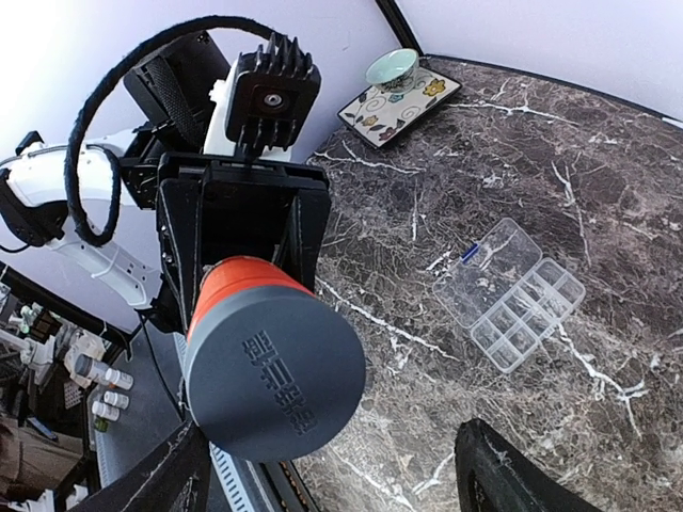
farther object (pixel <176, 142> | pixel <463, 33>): pixel <463, 33>
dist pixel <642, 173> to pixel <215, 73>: 495 mm
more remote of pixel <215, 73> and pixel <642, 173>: pixel <642, 173>
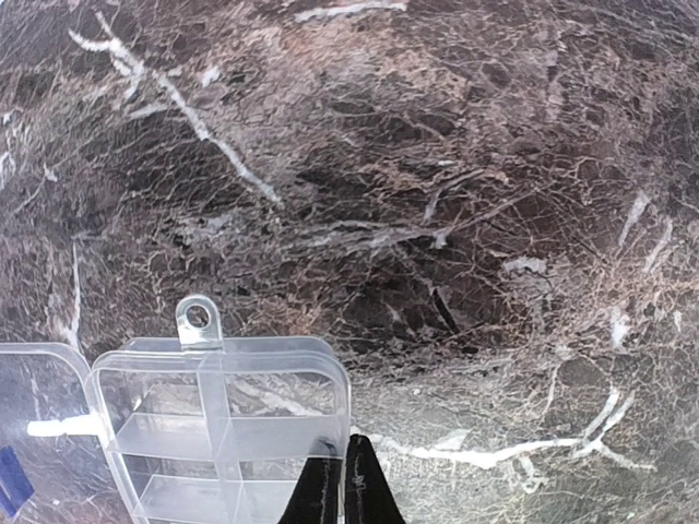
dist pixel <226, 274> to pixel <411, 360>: 73 mm
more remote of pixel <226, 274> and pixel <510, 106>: pixel <226, 274>
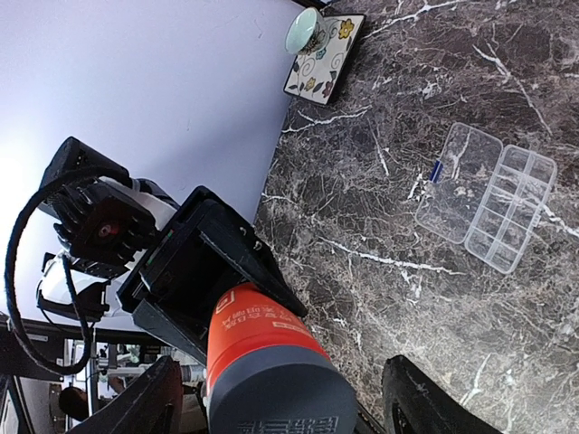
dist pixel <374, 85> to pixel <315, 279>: 354 mm
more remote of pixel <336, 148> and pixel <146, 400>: pixel <336, 148>
